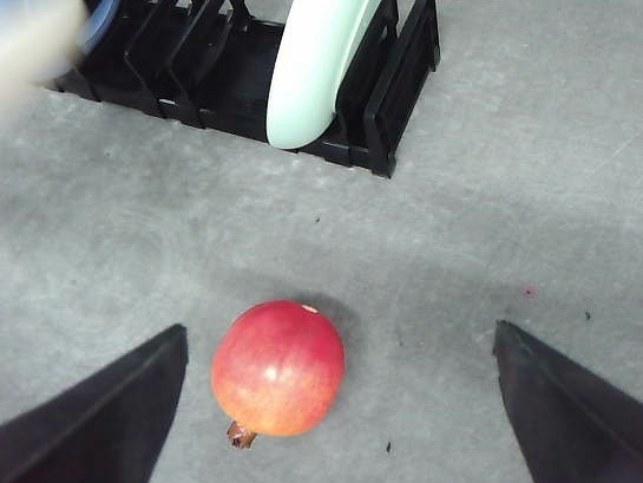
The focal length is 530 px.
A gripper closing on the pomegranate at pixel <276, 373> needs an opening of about 8 cm.
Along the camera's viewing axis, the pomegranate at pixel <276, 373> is 30 cm out.
